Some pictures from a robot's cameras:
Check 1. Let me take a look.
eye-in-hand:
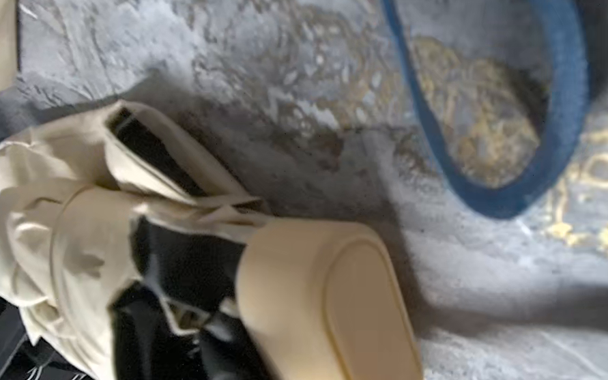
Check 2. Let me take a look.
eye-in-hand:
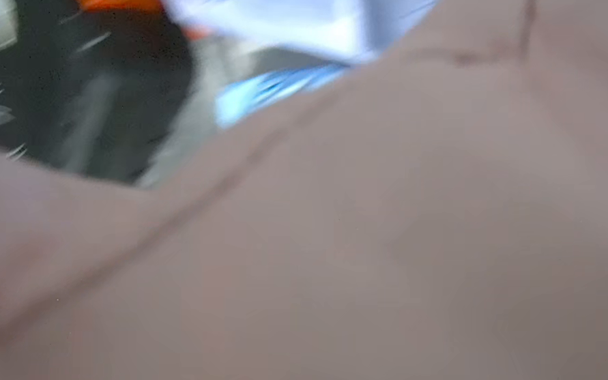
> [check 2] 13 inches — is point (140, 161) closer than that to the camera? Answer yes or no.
no
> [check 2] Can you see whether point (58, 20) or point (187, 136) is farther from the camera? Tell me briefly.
Point (187, 136) is the more distant one.
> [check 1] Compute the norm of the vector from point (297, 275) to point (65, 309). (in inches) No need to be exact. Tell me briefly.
approx 4 inches
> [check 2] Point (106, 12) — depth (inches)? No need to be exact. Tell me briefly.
The depth is 15 inches.
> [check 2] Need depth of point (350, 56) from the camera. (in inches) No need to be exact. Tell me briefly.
About 8 inches from the camera.
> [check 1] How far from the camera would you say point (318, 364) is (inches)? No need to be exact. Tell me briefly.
Close to 4 inches.
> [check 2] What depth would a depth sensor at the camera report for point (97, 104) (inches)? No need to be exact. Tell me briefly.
It's about 15 inches away.
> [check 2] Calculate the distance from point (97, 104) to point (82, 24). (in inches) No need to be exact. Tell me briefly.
That's roughly 2 inches.
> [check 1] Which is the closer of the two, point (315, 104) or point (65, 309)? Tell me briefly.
point (315, 104)
